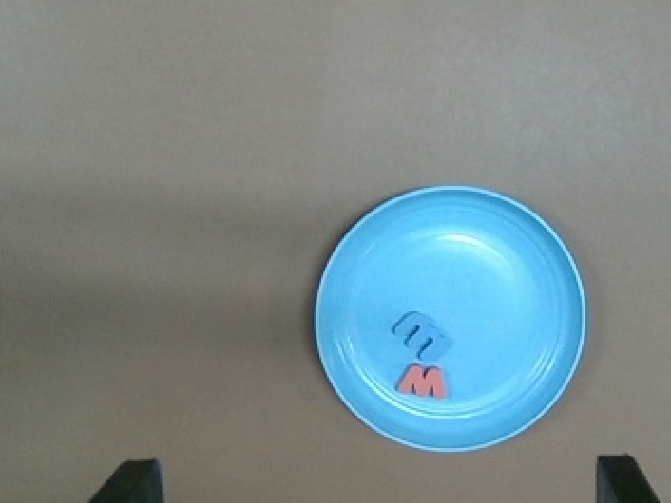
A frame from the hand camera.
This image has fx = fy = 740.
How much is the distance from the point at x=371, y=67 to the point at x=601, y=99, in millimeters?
173
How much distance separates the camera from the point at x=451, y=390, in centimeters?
55.7
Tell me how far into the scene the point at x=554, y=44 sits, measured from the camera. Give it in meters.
0.520
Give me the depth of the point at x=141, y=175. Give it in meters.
0.562
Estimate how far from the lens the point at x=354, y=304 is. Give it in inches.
21.8
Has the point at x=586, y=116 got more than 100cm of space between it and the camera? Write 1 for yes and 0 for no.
0
